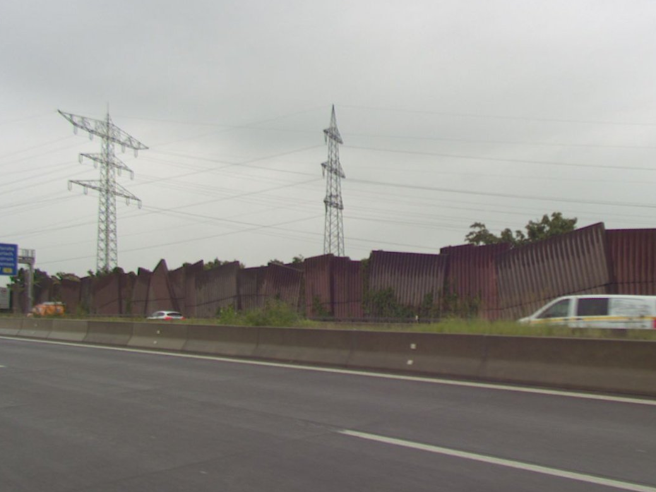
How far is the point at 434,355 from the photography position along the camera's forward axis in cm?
1213

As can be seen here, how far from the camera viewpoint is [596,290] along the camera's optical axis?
3097 cm

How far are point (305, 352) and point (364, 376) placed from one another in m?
2.70

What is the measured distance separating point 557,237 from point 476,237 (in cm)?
867

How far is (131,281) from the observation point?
69689 mm

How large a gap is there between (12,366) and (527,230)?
102ft

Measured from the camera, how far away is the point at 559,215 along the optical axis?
39320mm

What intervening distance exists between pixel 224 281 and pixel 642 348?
49198 millimetres

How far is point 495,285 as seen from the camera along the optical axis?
35.7 metres

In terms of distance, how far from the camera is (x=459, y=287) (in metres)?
37.7

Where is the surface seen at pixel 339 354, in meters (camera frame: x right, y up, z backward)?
(0.29, -2.38, -14.10)

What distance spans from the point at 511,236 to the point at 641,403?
37.1 m

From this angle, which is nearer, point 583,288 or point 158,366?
point 158,366

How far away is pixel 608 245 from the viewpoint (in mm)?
30689

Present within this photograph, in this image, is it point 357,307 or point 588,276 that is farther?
point 357,307

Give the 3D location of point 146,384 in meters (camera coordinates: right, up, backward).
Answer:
(-3.35, -2.55, -12.13)

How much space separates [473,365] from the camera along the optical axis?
11402 millimetres

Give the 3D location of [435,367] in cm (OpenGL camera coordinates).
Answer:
(210, -230, -1195)

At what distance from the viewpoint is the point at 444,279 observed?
38340 mm

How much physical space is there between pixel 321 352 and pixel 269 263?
4908cm

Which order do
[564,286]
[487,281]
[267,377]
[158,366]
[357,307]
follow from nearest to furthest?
[267,377] < [158,366] < [564,286] < [487,281] < [357,307]

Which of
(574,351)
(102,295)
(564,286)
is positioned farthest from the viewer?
(102,295)

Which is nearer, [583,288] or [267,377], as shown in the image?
[267,377]
